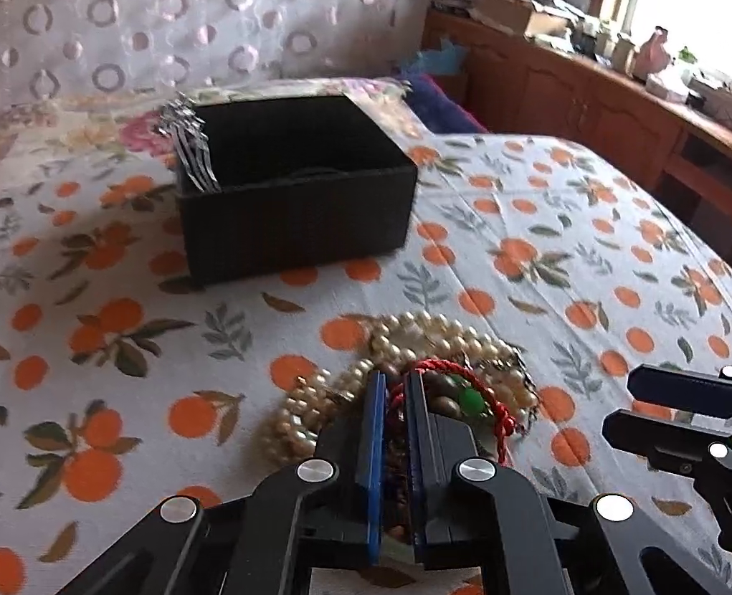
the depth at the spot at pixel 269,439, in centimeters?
17 centimeters
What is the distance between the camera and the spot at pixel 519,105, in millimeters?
1597 millimeters
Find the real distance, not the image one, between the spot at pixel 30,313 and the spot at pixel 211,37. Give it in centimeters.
198 centimeters
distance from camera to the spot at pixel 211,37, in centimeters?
169 centimeters
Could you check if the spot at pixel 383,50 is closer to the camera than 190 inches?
yes
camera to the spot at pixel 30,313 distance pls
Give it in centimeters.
20 centimeters
